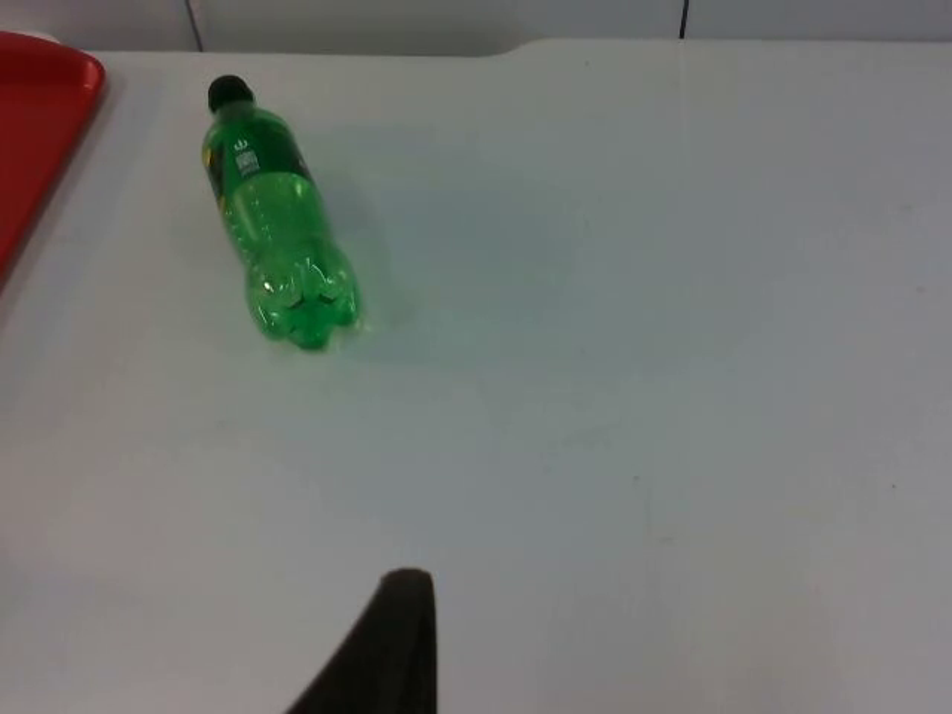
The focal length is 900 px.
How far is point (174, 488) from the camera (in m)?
0.471
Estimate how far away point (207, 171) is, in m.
0.584
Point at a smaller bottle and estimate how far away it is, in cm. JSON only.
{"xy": [275, 223], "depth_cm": 52.1}
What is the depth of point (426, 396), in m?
0.505
